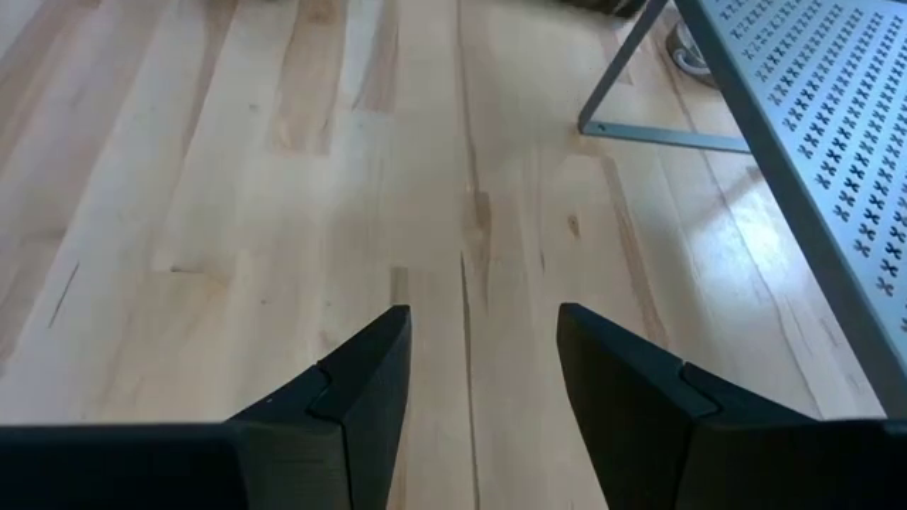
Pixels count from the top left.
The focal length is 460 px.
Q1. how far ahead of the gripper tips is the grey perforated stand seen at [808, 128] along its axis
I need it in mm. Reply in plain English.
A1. Ignoring sideways offset, the grey perforated stand seen at [808, 128] is ahead of the fingertips along the gripper's axis by 116 millimeters.

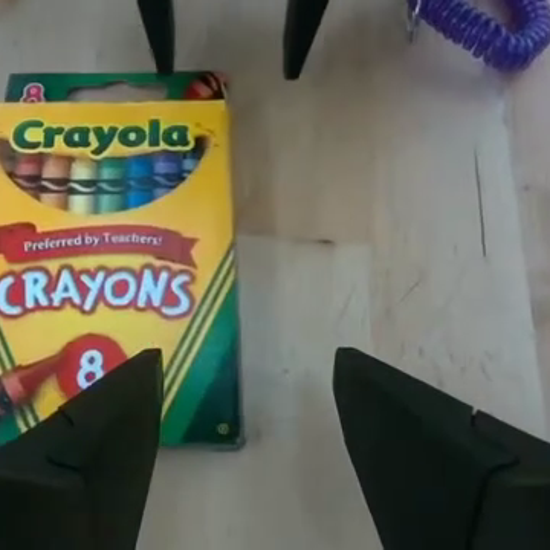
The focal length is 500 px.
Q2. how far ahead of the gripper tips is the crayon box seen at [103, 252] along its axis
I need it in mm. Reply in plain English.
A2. Ignoring sideways offset, the crayon box seen at [103, 252] is ahead of the fingertips along the gripper's axis by 28 millimeters.

